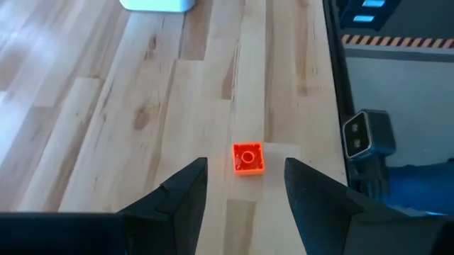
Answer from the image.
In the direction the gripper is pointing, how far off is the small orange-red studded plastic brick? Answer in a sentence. The small orange-red studded plastic brick is 13.0 cm ahead.
